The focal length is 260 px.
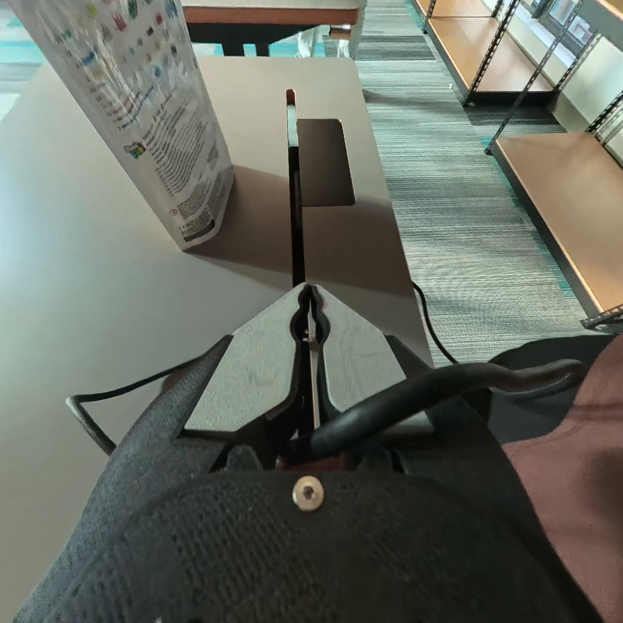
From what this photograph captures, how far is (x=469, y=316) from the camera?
1155mm

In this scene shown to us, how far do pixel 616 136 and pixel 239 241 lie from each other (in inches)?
91.79

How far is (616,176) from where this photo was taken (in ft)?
4.685

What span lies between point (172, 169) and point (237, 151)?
0.819 feet

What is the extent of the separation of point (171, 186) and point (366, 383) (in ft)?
1.136

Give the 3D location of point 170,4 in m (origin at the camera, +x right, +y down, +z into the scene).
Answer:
(-0.153, -0.334, 0.284)

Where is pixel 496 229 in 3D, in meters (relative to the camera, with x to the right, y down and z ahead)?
(0.972, -0.429, 1.375)

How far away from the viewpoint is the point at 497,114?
182.6 centimetres

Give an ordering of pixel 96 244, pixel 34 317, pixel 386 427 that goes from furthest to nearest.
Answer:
pixel 96 244 → pixel 34 317 → pixel 386 427

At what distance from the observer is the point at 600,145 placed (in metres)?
1.544

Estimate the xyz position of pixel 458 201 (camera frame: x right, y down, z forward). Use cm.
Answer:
(82.1, -61.6, 146.2)

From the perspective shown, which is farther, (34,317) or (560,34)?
(560,34)

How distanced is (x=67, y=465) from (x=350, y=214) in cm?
49.4

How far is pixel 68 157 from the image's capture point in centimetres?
48.9

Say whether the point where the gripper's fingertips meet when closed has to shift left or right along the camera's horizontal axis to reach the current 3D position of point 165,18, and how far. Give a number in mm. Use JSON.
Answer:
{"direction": "left", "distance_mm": 157}

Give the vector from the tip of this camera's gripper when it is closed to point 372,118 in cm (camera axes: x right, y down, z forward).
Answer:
(41.8, -130.2, 163.3)

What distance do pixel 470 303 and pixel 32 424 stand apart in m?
1.372

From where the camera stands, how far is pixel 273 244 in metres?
0.415

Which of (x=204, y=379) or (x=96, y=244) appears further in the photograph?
(x=96, y=244)

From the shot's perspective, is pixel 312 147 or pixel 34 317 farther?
pixel 312 147

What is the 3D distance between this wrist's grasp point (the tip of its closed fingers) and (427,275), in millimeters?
1230

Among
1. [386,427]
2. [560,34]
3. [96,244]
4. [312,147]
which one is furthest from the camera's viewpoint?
[560,34]

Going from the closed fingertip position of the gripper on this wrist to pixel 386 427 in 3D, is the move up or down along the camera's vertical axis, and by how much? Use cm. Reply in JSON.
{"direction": "down", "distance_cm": 4.4}

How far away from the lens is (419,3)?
2440 mm

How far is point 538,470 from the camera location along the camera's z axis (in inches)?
8.31

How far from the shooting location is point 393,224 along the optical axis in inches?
17.22

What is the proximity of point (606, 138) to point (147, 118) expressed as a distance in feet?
7.958
